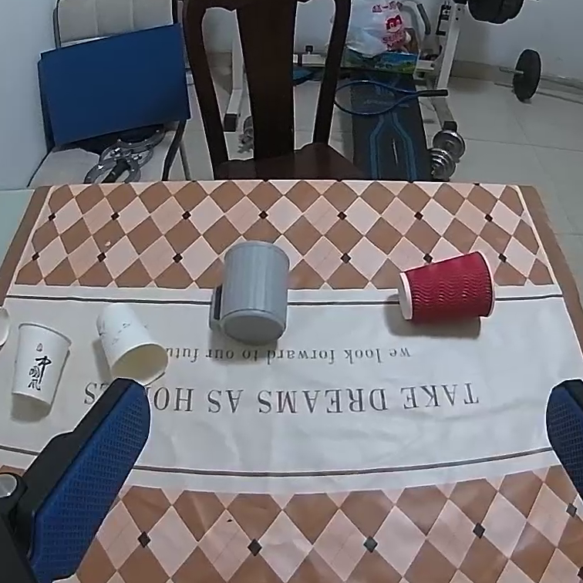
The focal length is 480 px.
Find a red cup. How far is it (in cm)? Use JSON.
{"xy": [449, 298], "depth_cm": 59.0}
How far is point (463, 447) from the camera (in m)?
0.521
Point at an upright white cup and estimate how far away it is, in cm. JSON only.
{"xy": [42, 360], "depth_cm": 47.6}
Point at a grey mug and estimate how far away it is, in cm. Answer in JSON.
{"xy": [256, 291], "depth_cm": 54.7}
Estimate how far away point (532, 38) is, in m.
2.424
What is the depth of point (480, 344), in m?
0.616
